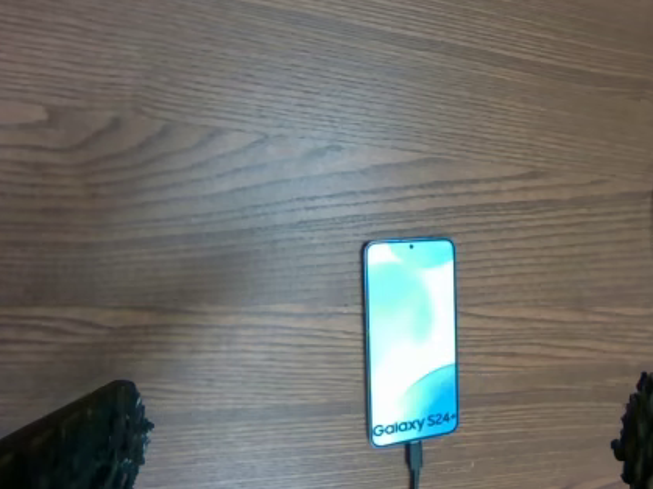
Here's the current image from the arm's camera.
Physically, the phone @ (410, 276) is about 6.2 in in length.
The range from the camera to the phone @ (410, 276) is 15.4 in.
